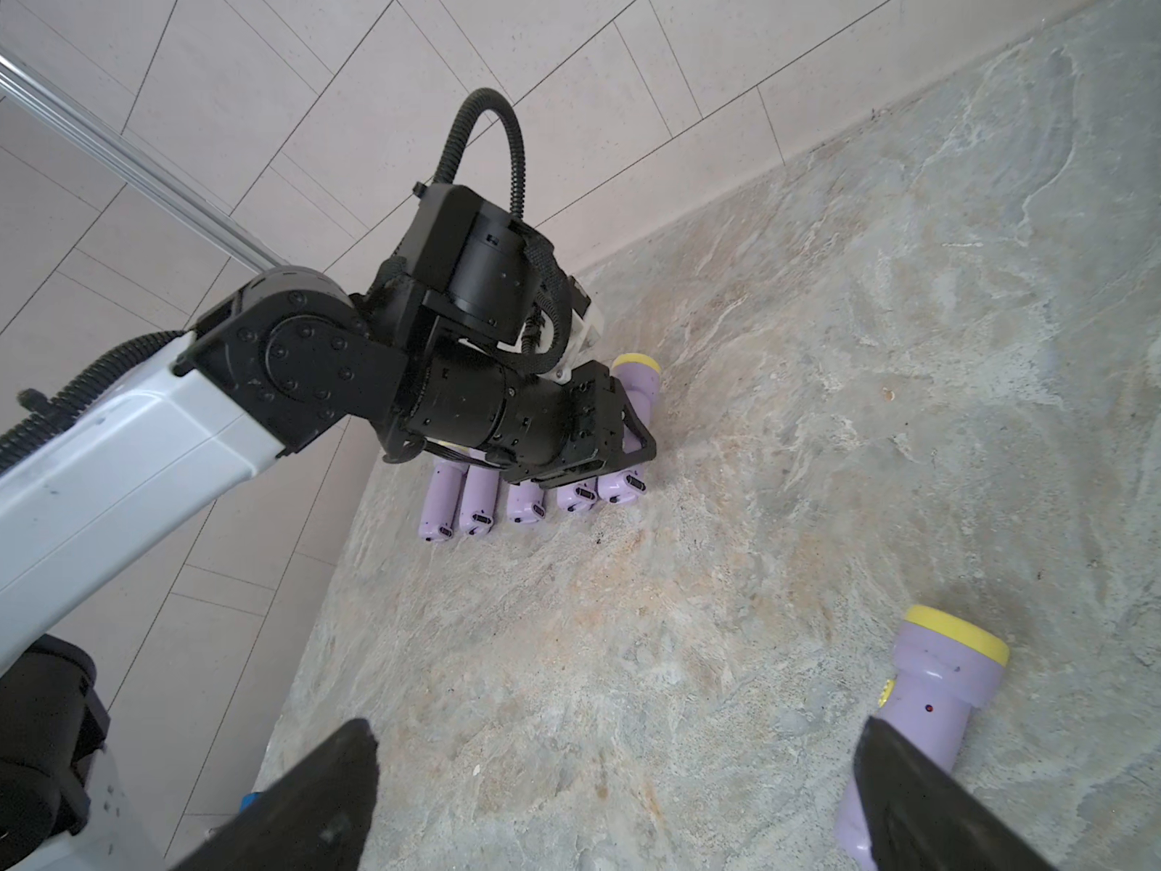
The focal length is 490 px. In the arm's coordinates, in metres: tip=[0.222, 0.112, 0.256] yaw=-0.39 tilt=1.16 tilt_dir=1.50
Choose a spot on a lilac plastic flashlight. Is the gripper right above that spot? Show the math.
Lilac plastic flashlight: at (951, 657)
Spot straight below the gripper: (881, 795)
Error right in the image ≈ 0.054 m
Error up in the image ≈ 0.050 m
Image right, in the arm's axes = (cos(yaw), sin(yaw)) = (cos(-0.39), sin(-0.39)) = (0.925, -0.380)
Image up, in the arm's axes = (-sin(yaw), cos(yaw)) = (0.380, 0.925)
Move = error right × image right + error up × image up = 0.054 × (0.925, -0.380) + 0.050 × (0.380, 0.925) = (0.069, 0.026) m
Goal = tip + move = (0.222, 0.112) + (0.069, 0.026) = (0.291, 0.138) m
Distance to move = √(0.069² + 0.026²) = 0.074 m
Lined up (within 0.02 m)? 0.074 ≥ 0.02, so no
